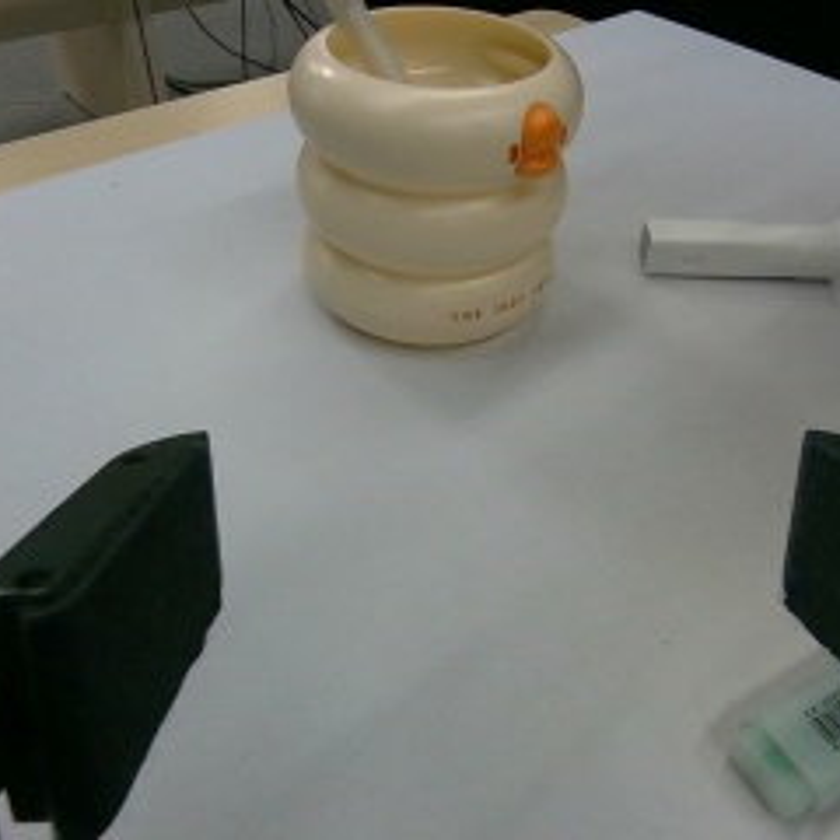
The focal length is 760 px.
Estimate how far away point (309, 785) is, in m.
0.181
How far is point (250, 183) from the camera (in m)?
0.384
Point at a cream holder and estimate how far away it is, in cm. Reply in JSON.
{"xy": [432, 183], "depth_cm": 24.2}
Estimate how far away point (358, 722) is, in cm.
19.3
